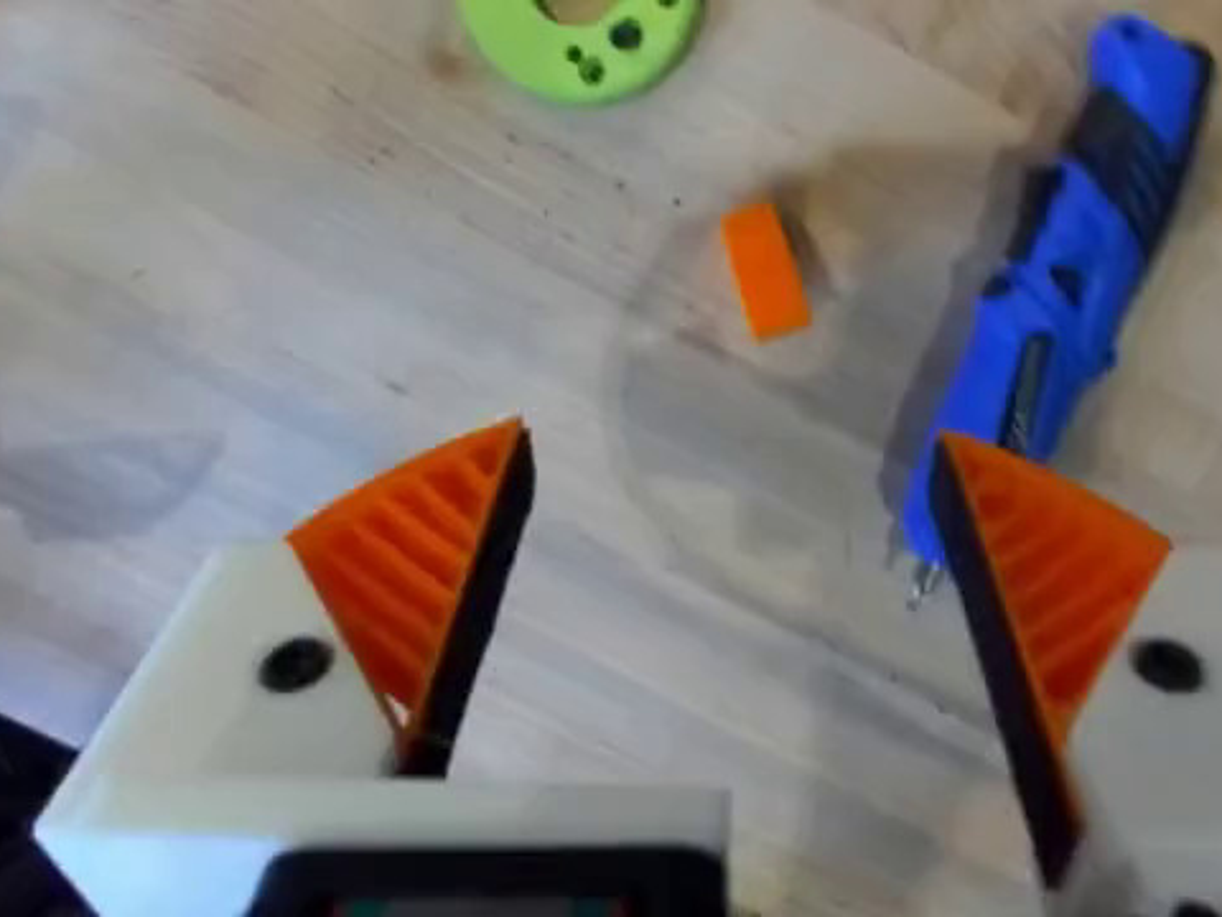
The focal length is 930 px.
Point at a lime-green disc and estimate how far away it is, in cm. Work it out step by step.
Position in the image: (584, 64)
Edge pixels: (482, 52), (683, 52)
Span in pixels = 683 - 482 = 201 px
Real span ≈ 7.5 cm
Depth = focal length · real span / span in pixels = 930 · 7.5 / 201 = 34.7 cm
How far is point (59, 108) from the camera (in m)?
0.375
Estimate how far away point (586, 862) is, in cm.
10.6
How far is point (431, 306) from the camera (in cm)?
38.5
